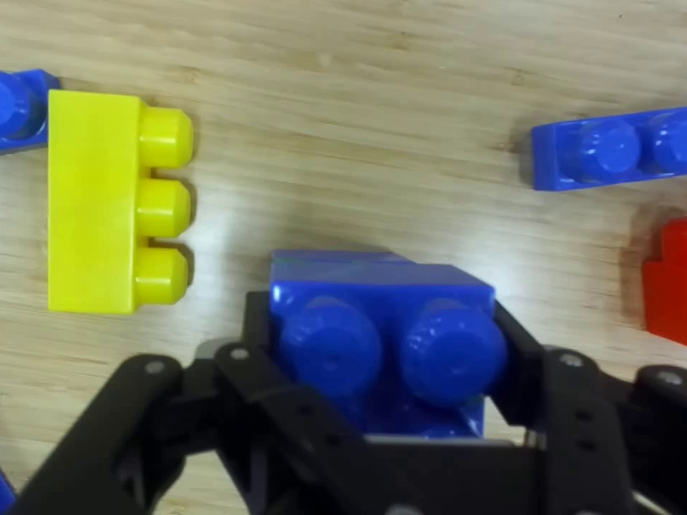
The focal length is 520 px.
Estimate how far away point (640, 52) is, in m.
0.255
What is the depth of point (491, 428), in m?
0.286
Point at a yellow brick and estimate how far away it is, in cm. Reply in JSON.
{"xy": [117, 136], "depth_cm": 22.8}
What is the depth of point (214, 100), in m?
0.255
